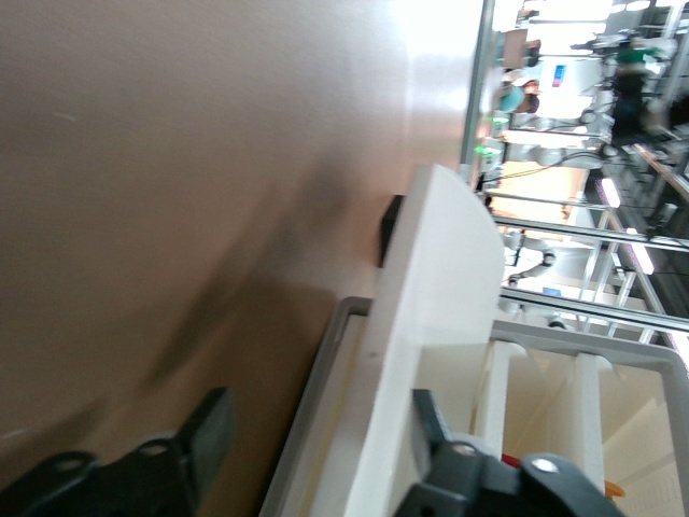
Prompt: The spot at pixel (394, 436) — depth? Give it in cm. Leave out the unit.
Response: 25.2

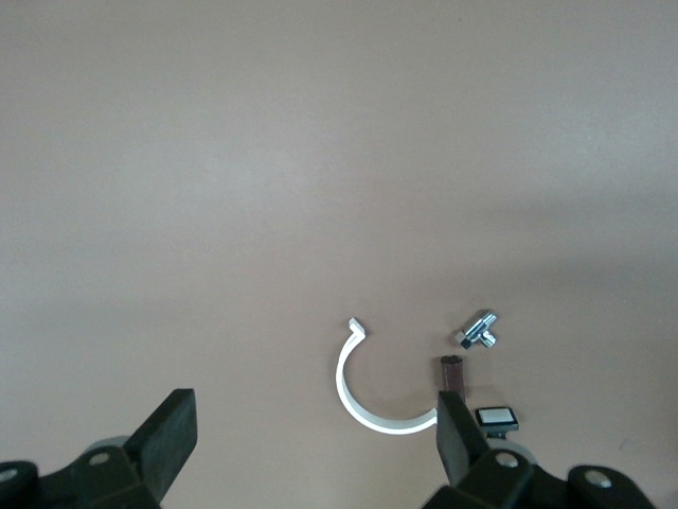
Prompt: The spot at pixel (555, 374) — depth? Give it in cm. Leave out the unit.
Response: 55.8

